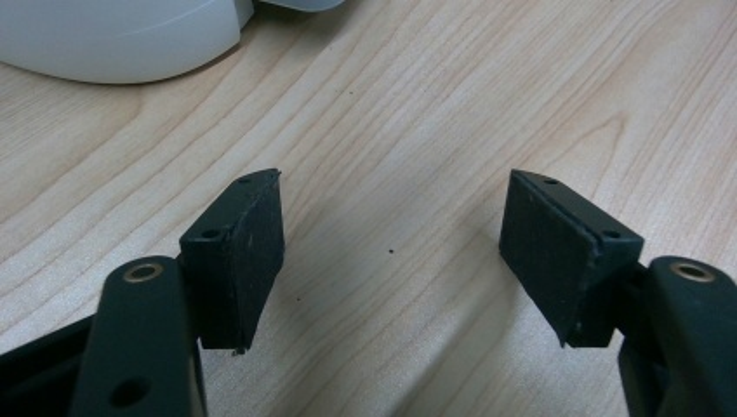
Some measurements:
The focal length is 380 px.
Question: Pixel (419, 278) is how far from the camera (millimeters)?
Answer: 101 mm

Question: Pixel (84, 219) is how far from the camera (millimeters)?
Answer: 107 mm

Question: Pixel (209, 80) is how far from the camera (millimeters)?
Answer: 130 mm

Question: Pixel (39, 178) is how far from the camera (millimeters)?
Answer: 113 mm

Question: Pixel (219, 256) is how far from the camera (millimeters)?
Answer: 65 mm

